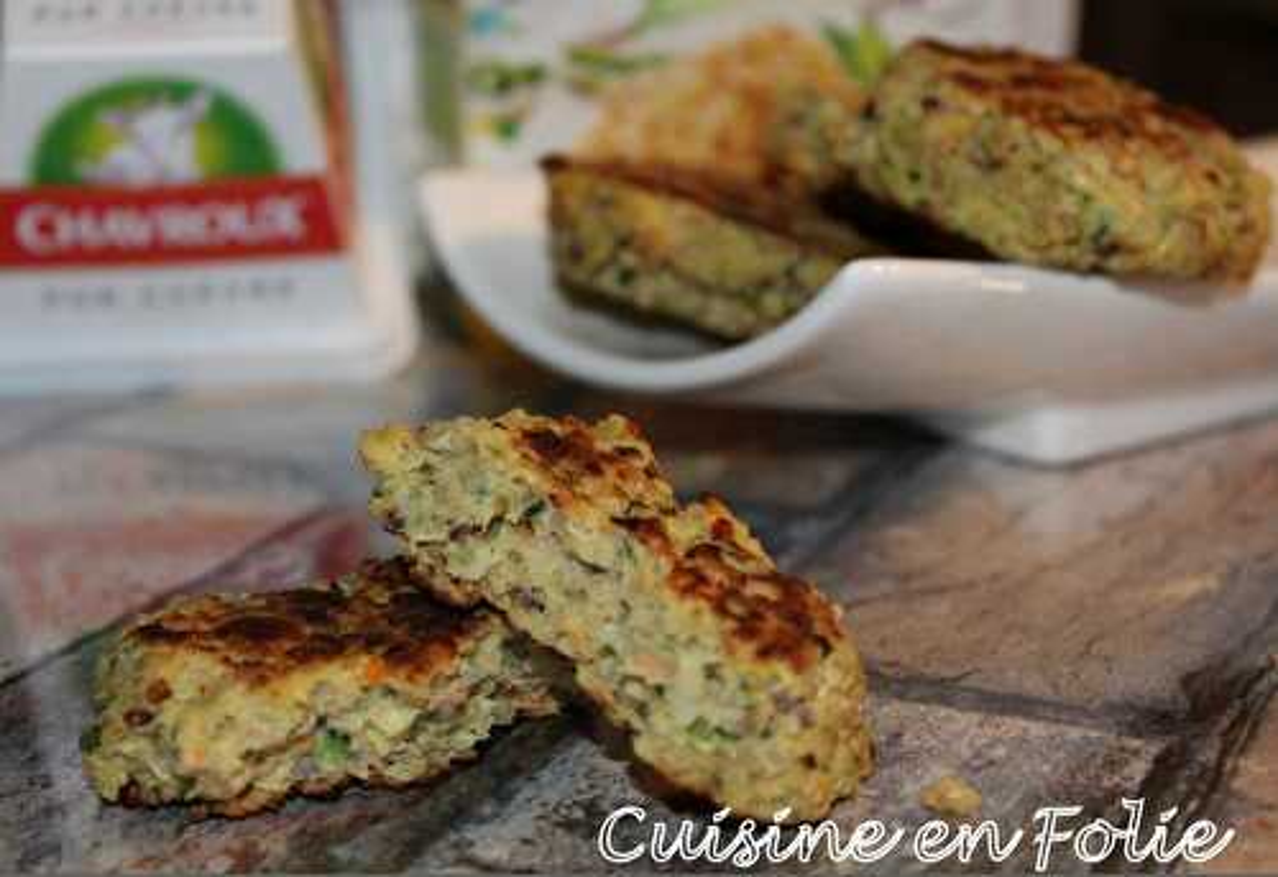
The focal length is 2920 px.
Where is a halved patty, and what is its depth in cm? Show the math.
Position in the image: (637, 602)
Edges: (387, 428), (867, 770)
Size in pixels = √((867 − 387)² + (770 − 428)²) = 589 px
Actual size ≈ 7.2 cm
Distance = focal length × actual size / size in pixels = 2920 × 7.2 / 589 = 35.7 cm
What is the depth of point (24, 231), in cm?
51.7
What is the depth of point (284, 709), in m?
0.355
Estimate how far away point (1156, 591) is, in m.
0.423
